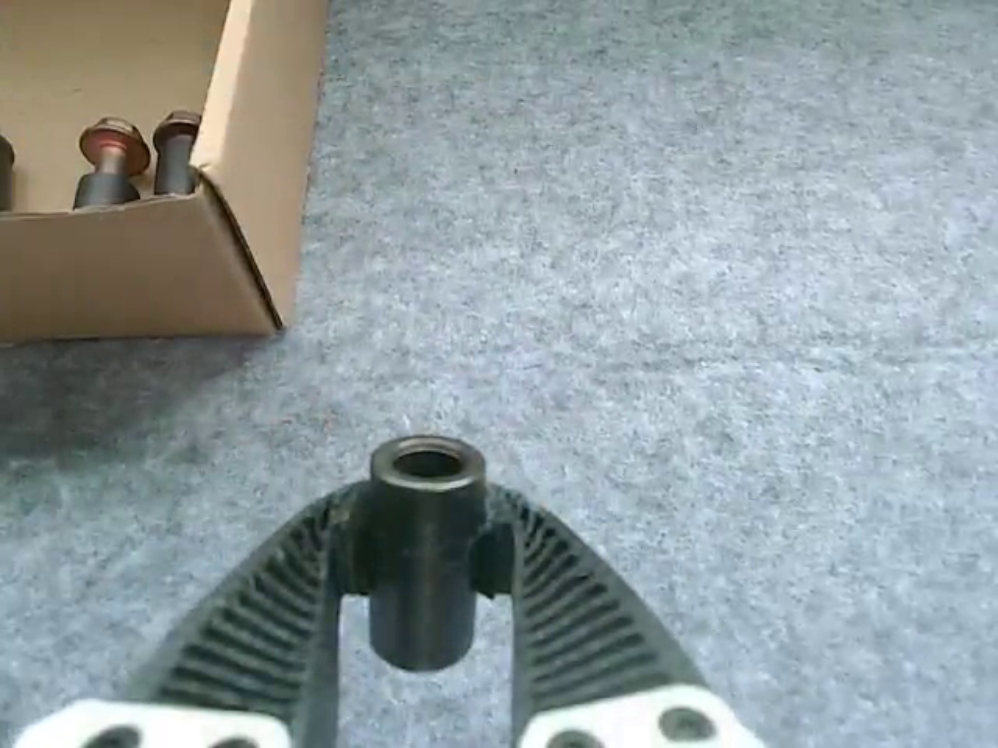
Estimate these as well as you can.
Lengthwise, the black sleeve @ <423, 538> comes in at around 3.8 centimetres.
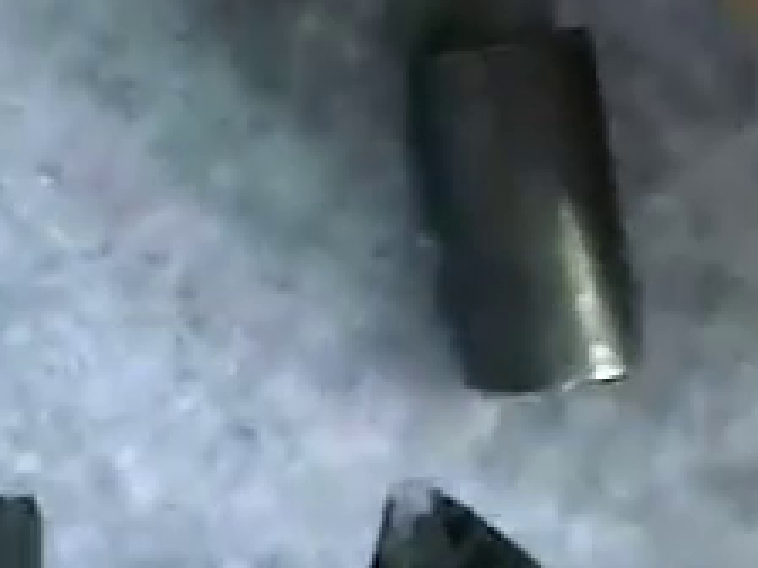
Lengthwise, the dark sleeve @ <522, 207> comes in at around 3.5 centimetres.
